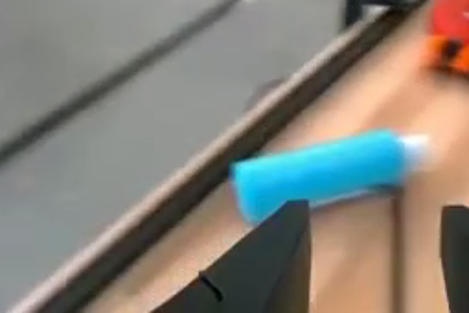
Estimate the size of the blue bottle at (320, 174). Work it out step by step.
Real size ≈ 16.4 cm
Opposite edges: (238, 195), (425, 148)
Size in pixels = sqrt((425 - 238)^2 + (195 - 148)^2) = 193 px
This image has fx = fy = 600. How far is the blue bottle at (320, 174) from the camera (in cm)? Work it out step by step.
Distance = focal length * real size / size in pixels = 600 * 16.4 / 193 = 51.0 cm
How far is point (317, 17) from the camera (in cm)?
215.9
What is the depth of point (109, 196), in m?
1.573
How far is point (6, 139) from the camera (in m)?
1.717
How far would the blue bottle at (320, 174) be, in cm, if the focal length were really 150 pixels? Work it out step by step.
Distance = focal length * real size / size in pixels = 150 * 16.4 / 193 = 12.7 cm
